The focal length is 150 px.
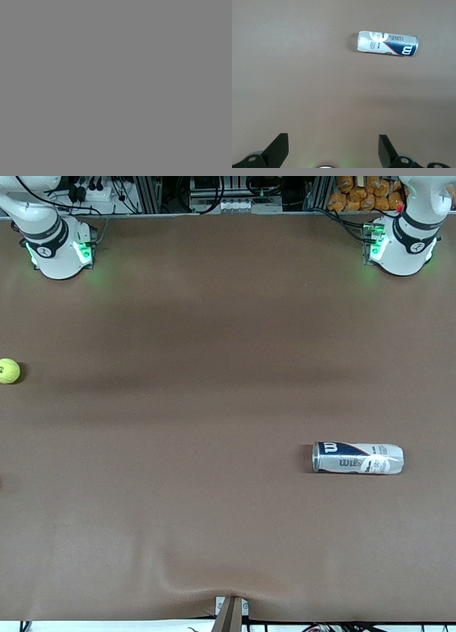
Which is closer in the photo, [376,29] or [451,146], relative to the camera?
[376,29]

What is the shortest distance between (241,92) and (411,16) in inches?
30.32

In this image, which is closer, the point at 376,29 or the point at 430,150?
the point at 376,29

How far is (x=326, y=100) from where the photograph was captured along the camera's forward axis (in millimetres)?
662

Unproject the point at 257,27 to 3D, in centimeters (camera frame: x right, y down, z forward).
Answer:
(-34.3, -22.3, 60.5)

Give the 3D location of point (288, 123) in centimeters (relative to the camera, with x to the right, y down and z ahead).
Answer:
(-24.7, 17.8, 68.3)

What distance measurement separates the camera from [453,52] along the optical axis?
24.47 inches

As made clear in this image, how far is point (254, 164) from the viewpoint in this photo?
0.10 meters

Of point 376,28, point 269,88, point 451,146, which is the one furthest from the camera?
point 451,146

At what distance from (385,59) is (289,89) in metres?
0.42

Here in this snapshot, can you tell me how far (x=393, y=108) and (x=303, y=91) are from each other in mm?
397

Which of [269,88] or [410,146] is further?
[410,146]

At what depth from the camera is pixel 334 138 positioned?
69.6 cm

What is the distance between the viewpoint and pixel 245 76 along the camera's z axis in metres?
0.64

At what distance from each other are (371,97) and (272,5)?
0.54 m

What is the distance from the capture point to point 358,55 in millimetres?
625

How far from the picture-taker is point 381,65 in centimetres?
63.3

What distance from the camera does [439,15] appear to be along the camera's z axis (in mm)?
596

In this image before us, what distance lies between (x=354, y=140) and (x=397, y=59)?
0.40 metres

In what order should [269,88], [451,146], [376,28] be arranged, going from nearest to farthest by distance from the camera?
1. [376,28]
2. [269,88]
3. [451,146]

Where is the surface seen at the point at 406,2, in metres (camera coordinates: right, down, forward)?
(0.240, -0.314, 0.587)

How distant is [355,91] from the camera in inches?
25.73

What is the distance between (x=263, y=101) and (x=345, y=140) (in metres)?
0.40
